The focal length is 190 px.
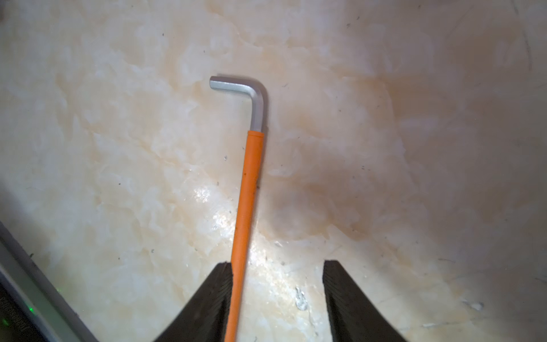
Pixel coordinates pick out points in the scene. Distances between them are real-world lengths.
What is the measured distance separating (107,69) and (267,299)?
0.676 ft

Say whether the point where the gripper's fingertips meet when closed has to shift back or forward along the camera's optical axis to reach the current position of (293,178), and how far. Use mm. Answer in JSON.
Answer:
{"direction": "forward", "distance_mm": 41}

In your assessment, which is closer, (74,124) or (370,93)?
(370,93)

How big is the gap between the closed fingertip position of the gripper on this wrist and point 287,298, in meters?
0.060

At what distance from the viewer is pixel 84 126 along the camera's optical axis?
153mm

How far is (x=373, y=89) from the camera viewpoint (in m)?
0.128

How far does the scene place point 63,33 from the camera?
0.498 ft

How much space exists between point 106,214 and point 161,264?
5.9 centimetres

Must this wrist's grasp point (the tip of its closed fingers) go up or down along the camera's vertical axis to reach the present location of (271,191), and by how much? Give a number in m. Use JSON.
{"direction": "up", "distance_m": 0.036}

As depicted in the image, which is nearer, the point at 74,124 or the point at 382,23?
the point at 382,23

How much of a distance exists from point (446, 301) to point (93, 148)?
11.05 inches

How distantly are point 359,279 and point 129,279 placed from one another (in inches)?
7.05

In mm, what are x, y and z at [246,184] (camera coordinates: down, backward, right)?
(9, -130, -19)

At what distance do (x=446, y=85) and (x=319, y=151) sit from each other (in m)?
0.089

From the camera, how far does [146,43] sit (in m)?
0.144

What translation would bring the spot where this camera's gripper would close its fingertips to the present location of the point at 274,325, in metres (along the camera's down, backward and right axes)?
(0.058, -0.048, 0.000)

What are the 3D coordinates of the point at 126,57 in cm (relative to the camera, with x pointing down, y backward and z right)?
(-8.0, -14.7, -11.3)

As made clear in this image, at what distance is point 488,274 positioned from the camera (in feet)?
0.412

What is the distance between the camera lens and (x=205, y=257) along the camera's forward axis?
14.7cm

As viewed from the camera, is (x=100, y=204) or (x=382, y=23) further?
(x=100, y=204)

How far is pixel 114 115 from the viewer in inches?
5.91

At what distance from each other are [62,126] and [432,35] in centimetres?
27.9

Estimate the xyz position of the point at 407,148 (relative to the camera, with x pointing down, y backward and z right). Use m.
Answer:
(-0.013, -0.127, 0.089)

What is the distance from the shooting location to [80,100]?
0.153 metres

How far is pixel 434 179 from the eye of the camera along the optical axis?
0.416 feet
